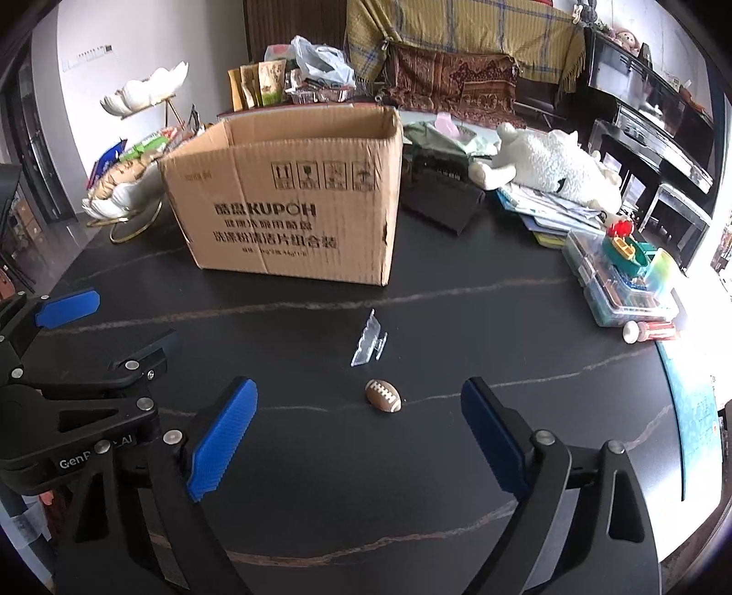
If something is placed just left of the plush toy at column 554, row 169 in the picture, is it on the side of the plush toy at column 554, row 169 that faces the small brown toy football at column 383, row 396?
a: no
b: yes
b
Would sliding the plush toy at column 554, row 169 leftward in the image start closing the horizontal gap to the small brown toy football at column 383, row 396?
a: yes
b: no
a
